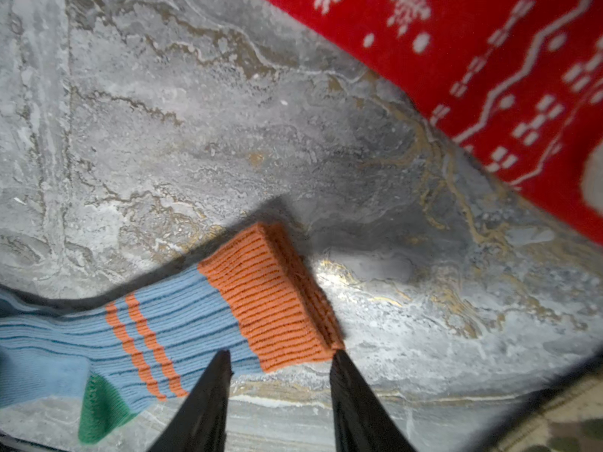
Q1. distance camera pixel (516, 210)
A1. approximately 109 mm

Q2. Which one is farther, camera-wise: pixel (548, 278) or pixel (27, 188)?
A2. pixel (27, 188)

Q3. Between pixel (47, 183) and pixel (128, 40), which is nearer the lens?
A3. pixel (128, 40)

